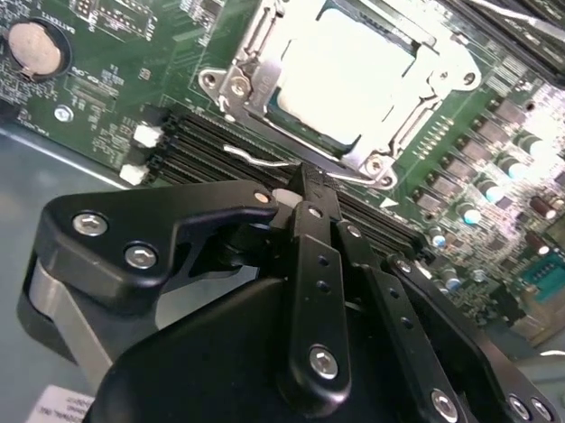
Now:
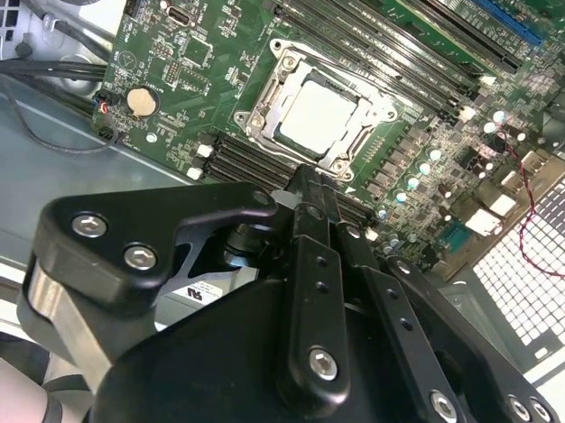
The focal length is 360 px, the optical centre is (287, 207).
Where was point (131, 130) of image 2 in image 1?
[29, 100]
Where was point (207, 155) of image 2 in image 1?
[151, 144]
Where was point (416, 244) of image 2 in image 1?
[483, 284]
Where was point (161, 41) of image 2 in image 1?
out of view
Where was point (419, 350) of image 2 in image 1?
on the gripper
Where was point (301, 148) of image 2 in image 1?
[312, 134]
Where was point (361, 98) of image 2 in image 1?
[421, 46]
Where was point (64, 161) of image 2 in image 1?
out of view
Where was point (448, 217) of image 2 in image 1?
[544, 249]
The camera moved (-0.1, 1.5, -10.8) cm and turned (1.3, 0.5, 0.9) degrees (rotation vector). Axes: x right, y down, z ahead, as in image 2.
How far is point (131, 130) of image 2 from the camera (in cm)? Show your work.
Same point in image 1: (29, 100)
Lens distortion: small
Corrected for the turn = (29, 100) rotated by (-1.3, -0.5, -0.9) degrees = (24, 112)
Shift in x = 24 - 131 = -107 px
Pixels from centre = 24 - 287 = -263 px
Depth = (focal length × move right - pixels from centre × move ahead) / shift = (360 × (-0.1) - (-263) × (-10.8)) / (-107) = (-36 - 2840.4) / (-107) = -2876.4 / (-107) = 26.9 cm
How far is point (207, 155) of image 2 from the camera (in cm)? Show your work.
Same point in image 1: (151, 144)
Lens distortion: small
Corrected for the turn = (151, 144) rotated by (-1.3, -0.5, -0.9) degrees = (147, 154)
Shift in x = 147 - 207 = -60 px
Pixels from centre = 147 - 287 = -140 px
Depth = (focal length × move right - pixels from centre × move ahead) / shift = (360 × (-0.1) - (-140) × (-10.8)) / (-60) = (-36 - 1512) / (-60) = -1548 / (-60) = 25.8 cm
